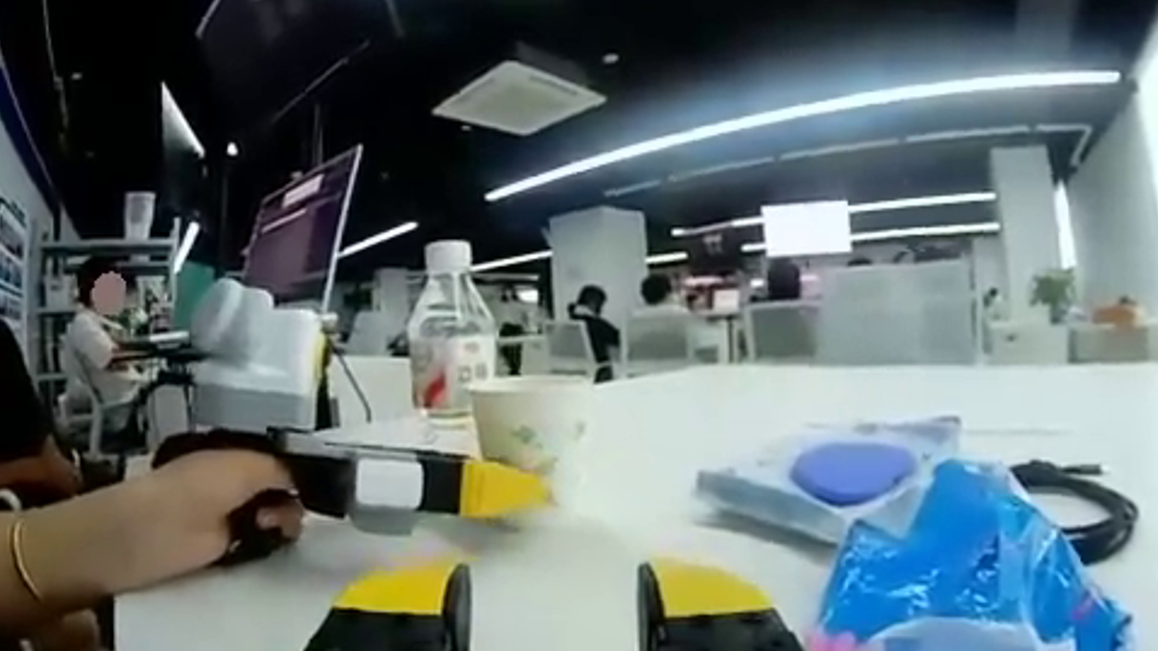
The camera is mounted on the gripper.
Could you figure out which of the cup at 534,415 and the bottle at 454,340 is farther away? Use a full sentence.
Looking at the cup at 534,415 and the bottle at 454,340, the one further back is the bottle.
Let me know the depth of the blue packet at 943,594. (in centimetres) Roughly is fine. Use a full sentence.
Relative to the camera, the blue packet at 943,594 sits at a depth of 9 cm.
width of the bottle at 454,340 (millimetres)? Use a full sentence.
To grasp the bottle at 454,340, the gripper must open about 59 mm.
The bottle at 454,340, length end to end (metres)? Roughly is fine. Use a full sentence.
Based on the photo, the length of the bottle at 454,340 is estimated at 0.12 m.
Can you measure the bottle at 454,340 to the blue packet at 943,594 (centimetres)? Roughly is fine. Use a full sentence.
Measured in 3D, the distance from the bottle at 454,340 to the blue packet at 943,594 is 29 cm.
